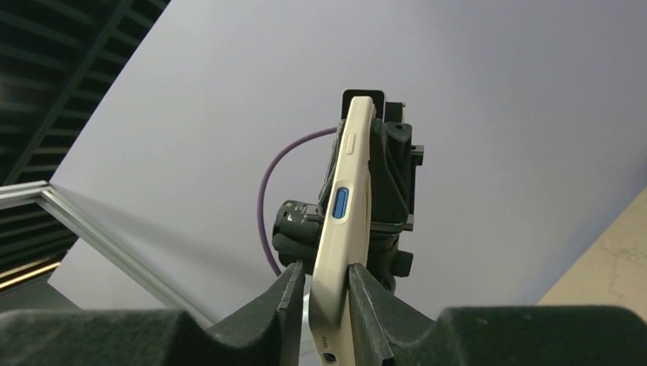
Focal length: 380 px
How much distance separates the camera from the spot at <514, 162> (centimeters)?
Answer: 69.3 centimeters
closest to cam between the spot at <3, 282> and the spot at <258, 43>?
Answer: the spot at <258, 43>
Depth-wise, the spot at <77, 282> or the spot at <623, 95>: which comes first?
Answer: the spot at <623, 95>
How far away from the viewer does the spot at <496, 213> sit (centimeters)?
Answer: 70.9 centimeters
What distance is the spot at <475, 15> from the camera at (centimeters)?
Answer: 66.7 centimeters
The spot at <623, 95> is how far from the spot at <258, 43> (centimeters)?
Answer: 67.4 centimeters
